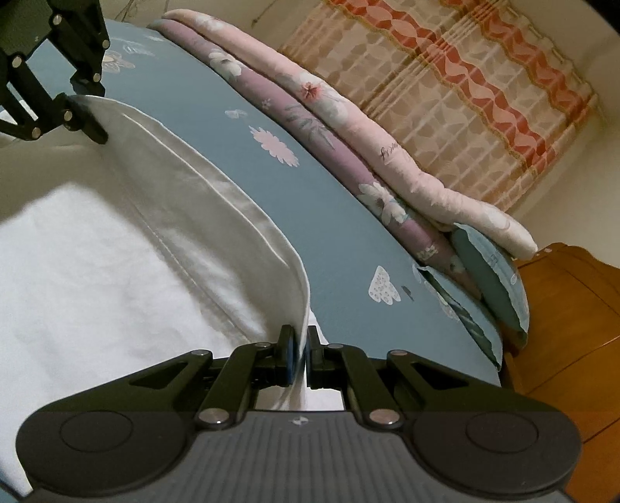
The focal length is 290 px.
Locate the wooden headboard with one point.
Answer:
(574, 294)

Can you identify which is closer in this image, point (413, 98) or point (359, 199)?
point (359, 199)

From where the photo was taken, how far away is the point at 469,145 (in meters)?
1.772

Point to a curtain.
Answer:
(465, 77)

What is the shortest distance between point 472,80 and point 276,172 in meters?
2.131

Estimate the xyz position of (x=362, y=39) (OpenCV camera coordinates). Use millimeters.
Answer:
(514, -1859, 1785)

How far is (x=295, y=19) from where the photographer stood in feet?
6.235

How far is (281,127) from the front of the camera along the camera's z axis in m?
0.825

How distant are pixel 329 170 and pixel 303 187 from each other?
0.957 feet

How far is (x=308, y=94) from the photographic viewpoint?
31.76 inches

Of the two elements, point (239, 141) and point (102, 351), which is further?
point (239, 141)

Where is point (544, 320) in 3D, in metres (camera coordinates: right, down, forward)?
(0.832, 0.185, 0.705)

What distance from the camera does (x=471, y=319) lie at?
72.5cm

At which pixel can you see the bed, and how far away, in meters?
[240, 163], 0.458 meters

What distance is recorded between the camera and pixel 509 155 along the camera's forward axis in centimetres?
165.4

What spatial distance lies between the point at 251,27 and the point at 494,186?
2400mm

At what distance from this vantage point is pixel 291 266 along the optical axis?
0.467 feet

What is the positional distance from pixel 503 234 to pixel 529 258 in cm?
12.4

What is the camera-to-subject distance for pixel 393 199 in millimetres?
796

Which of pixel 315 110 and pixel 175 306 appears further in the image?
pixel 315 110
